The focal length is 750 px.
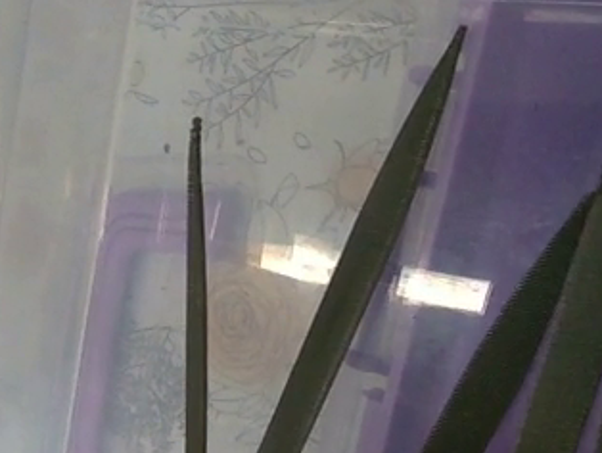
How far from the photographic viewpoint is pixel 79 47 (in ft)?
0.85

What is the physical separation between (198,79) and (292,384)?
9.6 cm

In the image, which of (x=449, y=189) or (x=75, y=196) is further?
(x=75, y=196)

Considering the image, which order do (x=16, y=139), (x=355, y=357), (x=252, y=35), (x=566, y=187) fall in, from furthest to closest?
1. (x=16, y=139)
2. (x=252, y=35)
3. (x=355, y=357)
4. (x=566, y=187)

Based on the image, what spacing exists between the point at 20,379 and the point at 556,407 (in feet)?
0.64

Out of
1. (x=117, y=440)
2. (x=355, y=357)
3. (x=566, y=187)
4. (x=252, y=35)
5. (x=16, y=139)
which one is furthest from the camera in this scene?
(x=16, y=139)

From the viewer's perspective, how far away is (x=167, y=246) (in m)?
0.23

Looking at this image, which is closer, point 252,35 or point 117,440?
point 252,35

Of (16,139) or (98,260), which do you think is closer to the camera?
(98,260)

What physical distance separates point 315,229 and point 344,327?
0.03 meters

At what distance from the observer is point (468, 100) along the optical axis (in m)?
0.19

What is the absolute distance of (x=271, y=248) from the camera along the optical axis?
0.708ft

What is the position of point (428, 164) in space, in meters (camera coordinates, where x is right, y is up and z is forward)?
(0.030, 0.015, 0.190)

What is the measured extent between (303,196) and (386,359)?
5.0 cm

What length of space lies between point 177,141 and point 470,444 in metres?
0.12

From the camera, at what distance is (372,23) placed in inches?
7.95

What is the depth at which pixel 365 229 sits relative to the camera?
0.20 m

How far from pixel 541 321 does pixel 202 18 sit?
0.432ft

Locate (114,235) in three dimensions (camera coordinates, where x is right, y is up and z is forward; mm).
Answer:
(-63, -3, 248)

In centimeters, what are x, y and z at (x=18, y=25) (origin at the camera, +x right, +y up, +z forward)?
(-10.8, 7.7, 27.8)

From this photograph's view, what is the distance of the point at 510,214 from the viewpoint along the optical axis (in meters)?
0.18

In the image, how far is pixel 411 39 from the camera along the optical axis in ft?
0.64

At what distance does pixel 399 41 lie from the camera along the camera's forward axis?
19.8 centimetres
